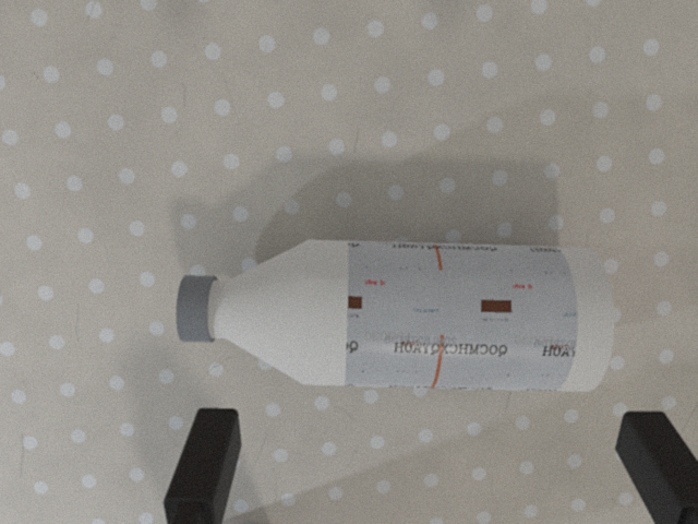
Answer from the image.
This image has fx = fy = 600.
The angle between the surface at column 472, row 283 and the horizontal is 39°.
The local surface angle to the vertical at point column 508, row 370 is 61°.
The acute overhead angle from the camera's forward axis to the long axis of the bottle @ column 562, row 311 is 84°.
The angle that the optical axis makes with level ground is 80°.
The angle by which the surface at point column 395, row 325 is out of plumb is 85°.
